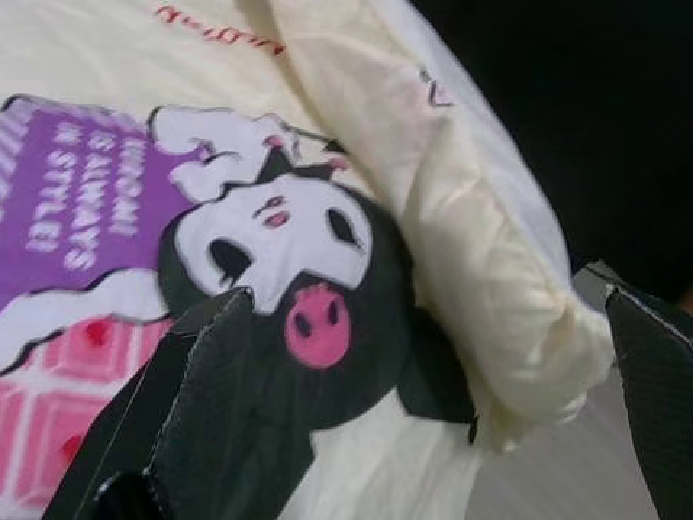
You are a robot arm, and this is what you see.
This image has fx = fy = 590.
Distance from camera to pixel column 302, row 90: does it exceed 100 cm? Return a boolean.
false
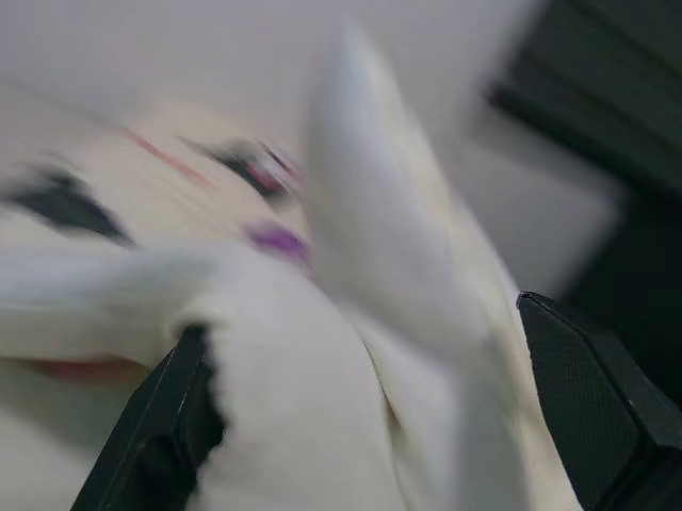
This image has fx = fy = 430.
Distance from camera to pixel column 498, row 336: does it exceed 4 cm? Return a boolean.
true
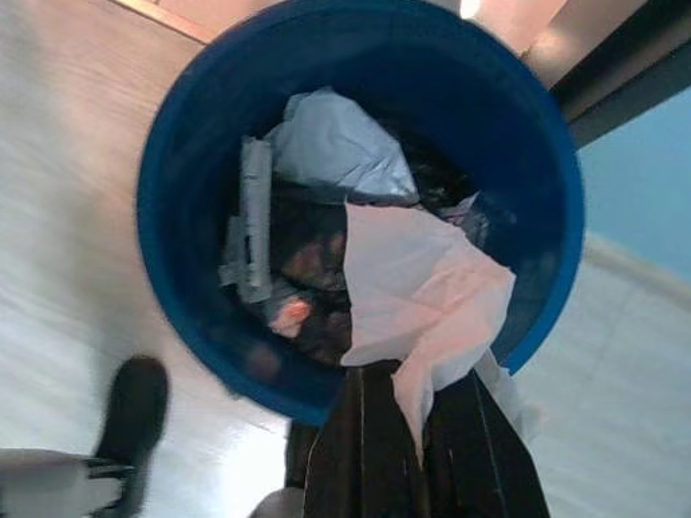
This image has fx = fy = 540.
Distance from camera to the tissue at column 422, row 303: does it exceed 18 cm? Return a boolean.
false
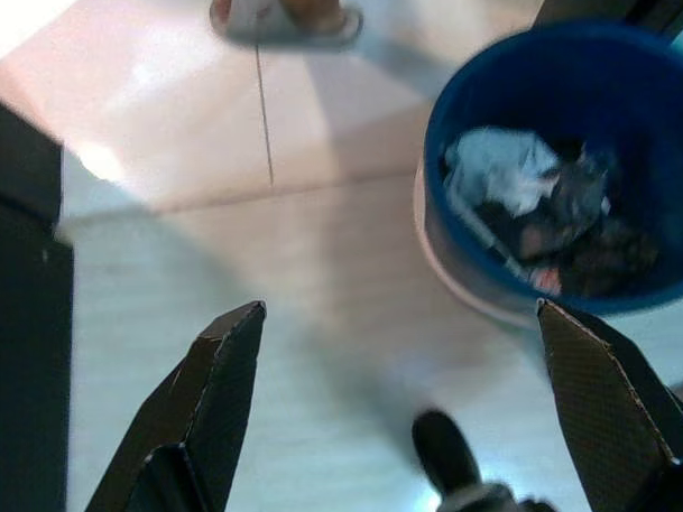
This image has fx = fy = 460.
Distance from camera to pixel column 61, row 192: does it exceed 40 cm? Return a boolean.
true
